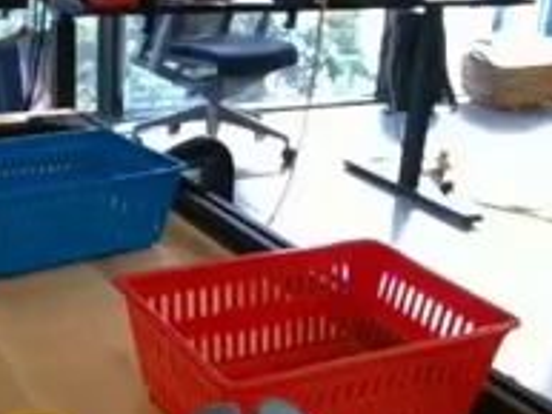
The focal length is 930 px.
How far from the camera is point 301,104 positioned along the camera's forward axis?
4229 mm

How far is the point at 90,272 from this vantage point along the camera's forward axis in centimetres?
57.2

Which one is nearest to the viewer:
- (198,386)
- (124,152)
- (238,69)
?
(198,386)

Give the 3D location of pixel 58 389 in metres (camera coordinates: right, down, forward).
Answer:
(-0.105, 0.088, 0.434)

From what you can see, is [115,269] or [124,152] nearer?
[115,269]

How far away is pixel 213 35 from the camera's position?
10.117ft

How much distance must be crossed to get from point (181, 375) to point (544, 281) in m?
2.662

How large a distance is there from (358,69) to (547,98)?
3.368 ft

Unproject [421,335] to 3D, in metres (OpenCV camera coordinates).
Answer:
(0.070, 0.064, 0.464)

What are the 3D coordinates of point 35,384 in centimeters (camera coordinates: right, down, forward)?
(-11.7, 8.6, 43.8)

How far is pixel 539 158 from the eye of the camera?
13.639 feet

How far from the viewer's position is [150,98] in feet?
11.509

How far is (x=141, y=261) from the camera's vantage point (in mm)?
592

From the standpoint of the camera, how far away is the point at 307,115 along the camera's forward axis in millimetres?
4261

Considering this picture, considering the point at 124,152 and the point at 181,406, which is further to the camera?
the point at 124,152

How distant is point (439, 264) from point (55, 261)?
8.056 feet

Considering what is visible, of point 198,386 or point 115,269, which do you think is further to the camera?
point 115,269

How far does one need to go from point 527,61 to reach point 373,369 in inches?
176.60

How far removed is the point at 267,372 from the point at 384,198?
2999mm

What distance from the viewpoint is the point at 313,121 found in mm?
4305

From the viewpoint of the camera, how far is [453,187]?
3.656m

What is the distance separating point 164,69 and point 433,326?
2.682 metres

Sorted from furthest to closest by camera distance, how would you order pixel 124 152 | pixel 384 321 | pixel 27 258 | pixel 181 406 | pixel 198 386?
pixel 124 152
pixel 27 258
pixel 384 321
pixel 181 406
pixel 198 386
